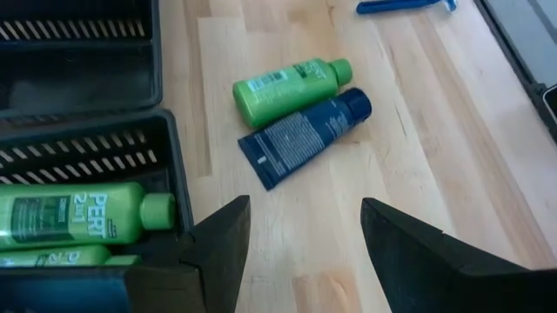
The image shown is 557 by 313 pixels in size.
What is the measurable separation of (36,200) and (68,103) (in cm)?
9.1

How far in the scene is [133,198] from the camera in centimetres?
16.5

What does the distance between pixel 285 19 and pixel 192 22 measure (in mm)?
90

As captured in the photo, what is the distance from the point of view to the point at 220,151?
217 mm

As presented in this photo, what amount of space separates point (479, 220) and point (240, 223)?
226 millimetres

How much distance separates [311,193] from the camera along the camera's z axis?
21.5 centimetres

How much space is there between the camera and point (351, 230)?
0.208 metres

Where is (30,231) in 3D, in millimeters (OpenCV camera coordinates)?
(-136, 39, 152)

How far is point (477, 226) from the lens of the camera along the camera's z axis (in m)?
0.225

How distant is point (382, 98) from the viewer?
10.26 inches

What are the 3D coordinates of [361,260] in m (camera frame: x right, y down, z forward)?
(0.058, 0.072, 0.201)

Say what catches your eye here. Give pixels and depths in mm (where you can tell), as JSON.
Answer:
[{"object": "bright green bottle", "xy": [291, 87], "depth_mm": 216}, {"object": "black mesh trays", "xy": [83, 152]}]

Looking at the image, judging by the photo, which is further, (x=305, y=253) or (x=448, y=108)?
(x=448, y=108)

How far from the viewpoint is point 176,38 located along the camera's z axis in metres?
0.252

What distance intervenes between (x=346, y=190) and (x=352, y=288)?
7.0 centimetres

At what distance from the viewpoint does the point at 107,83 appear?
0.224 metres

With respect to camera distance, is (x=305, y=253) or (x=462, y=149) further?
(x=462, y=149)

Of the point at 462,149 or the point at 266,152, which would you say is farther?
the point at 462,149
